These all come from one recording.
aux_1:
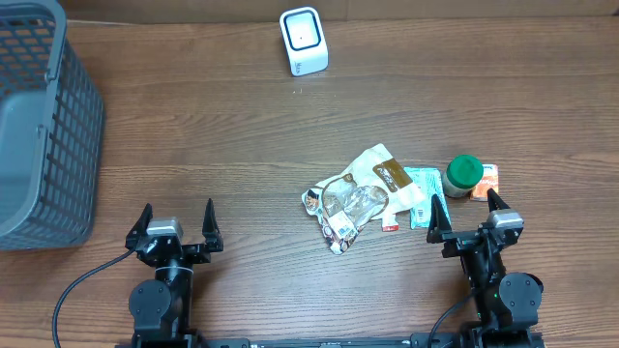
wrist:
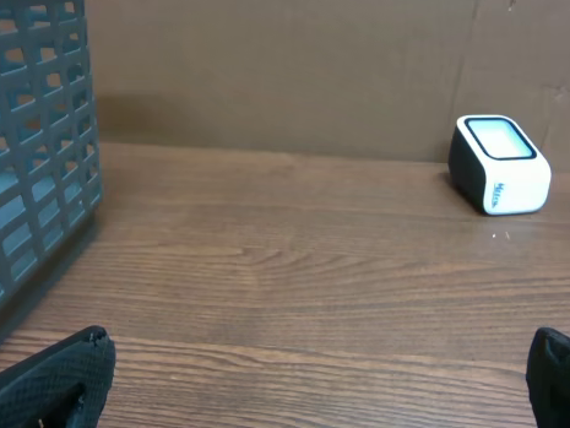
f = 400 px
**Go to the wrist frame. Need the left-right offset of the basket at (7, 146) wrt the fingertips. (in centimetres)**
19.7 centimetres left

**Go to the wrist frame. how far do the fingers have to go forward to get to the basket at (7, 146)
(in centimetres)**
about 17.3 centimetres

